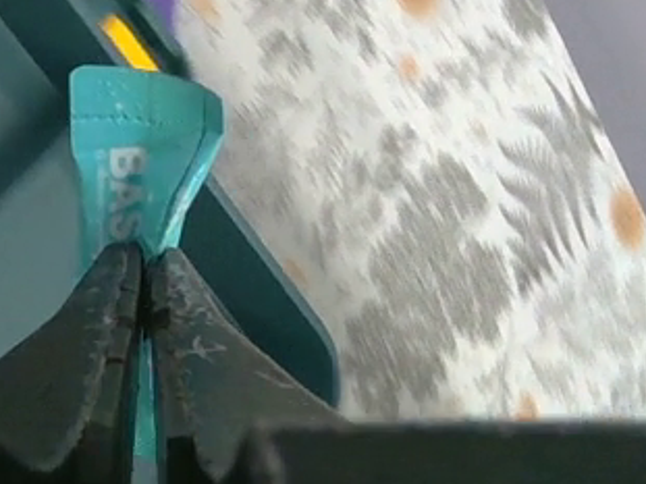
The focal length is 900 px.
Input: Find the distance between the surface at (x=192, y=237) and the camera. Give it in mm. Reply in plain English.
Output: From where the picture was taken, the surface at (x=192, y=237) is about 236 mm away.
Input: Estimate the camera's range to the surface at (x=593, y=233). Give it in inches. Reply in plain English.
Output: The surface at (x=593, y=233) sits 24.0 in from the camera.
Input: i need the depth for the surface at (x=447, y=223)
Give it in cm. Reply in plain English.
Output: In this image, the depth of the surface at (x=447, y=223) is roughly 50.6 cm.
